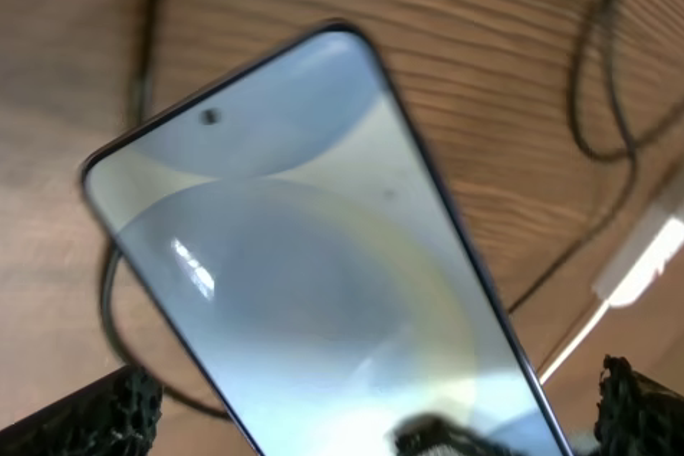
(1) Which way is the phone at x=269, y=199, left or right of the gripper jaws?
Solution: left
(2) In the wrist-mounted camera's frame, is an up or a down shift needed to point at the phone?
Solution: up
(3) How much reach is still needed along the approach axis to get level with the phone? (in inches)
Solution: 0.8 inches
